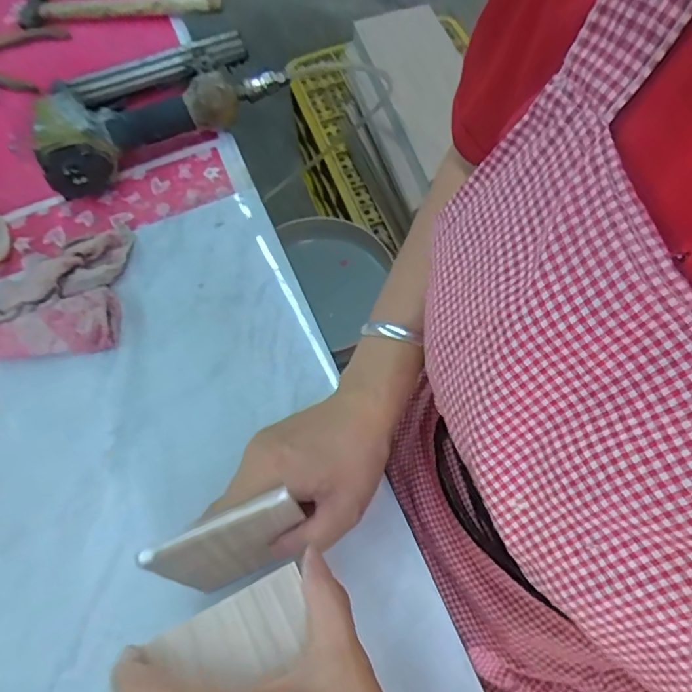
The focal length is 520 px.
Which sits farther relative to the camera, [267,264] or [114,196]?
[114,196]

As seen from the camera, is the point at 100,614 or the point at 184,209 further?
the point at 184,209

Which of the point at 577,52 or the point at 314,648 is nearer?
the point at 577,52

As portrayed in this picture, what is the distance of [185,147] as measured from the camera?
54.4 centimetres

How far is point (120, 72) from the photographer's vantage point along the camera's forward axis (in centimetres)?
56.4

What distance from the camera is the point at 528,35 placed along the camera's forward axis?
0.24m

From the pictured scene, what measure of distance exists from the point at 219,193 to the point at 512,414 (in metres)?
0.41

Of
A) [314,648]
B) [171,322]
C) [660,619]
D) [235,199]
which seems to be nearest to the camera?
[660,619]

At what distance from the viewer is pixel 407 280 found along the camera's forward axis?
1.215 ft

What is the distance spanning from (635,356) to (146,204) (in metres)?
0.48

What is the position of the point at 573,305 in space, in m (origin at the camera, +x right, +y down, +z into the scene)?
(0.077, -0.014, 0.178)

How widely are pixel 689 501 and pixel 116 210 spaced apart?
0.53 m

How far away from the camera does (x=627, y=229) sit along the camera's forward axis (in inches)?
6.55

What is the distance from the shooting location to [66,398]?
0.43m

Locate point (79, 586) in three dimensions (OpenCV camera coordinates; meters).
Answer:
(-0.191, 0.172, 0.374)

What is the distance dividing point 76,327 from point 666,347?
41.9 centimetres

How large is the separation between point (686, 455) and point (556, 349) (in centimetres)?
5.1

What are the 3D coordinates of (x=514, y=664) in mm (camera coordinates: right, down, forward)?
(113, 214, 352)

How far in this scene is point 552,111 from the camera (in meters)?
0.20

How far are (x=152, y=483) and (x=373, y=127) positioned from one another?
0.62 m

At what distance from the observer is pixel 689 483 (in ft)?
0.51

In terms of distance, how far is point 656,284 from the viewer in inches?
6.38

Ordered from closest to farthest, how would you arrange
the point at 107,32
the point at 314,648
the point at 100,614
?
the point at 314,648
the point at 100,614
the point at 107,32
